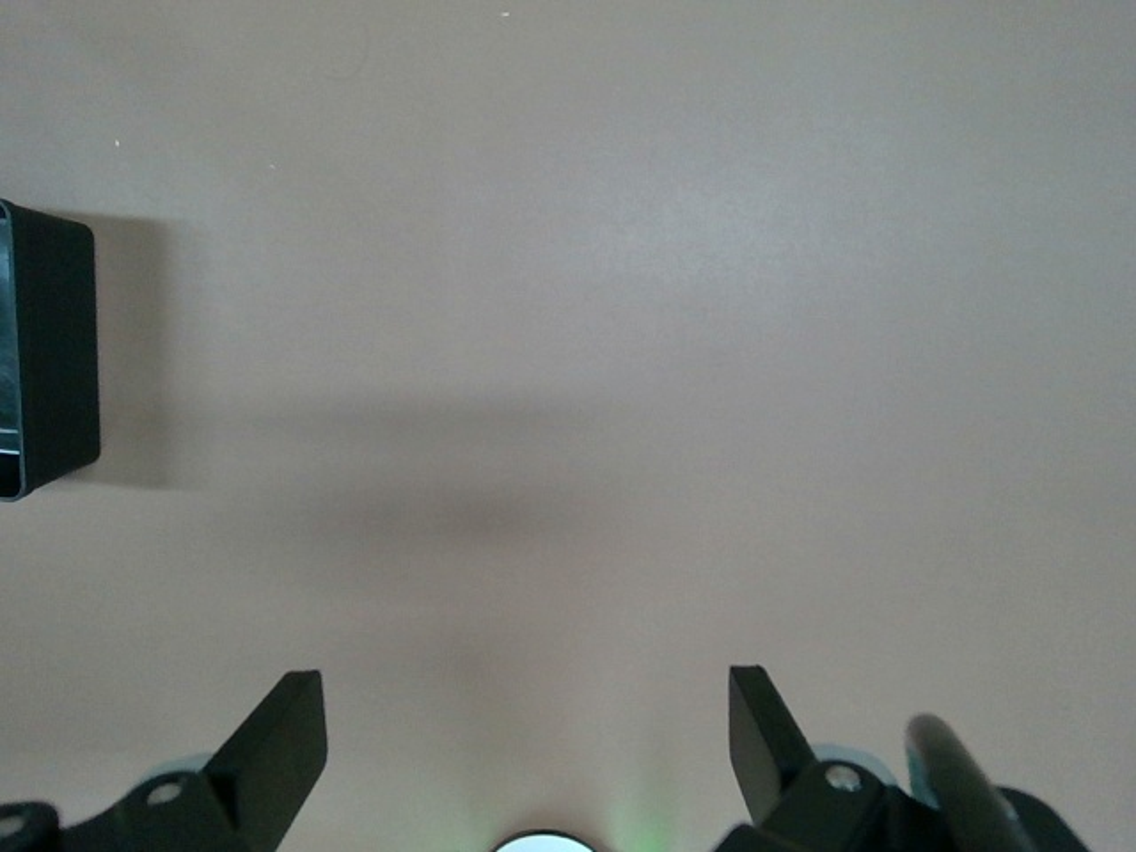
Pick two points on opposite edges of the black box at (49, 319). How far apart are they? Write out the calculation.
True size ≈ 21.4 cm
Edge pixels: (49, 217), (49, 480)
Size in pixels = 480 − 217 = 263 px
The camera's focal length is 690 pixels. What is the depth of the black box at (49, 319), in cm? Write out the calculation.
Depth = focal length × true size ÷ size in pixels = 690 × 21.4 ÷ 263 = 56.1 cm
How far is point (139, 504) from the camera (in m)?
0.662
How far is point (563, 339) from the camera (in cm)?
62.2
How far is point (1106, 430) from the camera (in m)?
0.619
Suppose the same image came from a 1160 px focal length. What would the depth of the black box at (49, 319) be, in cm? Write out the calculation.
Depth = focal length × true size ÷ size in pixels = 1160 × 21.4 ÷ 263 = 94.4 cm
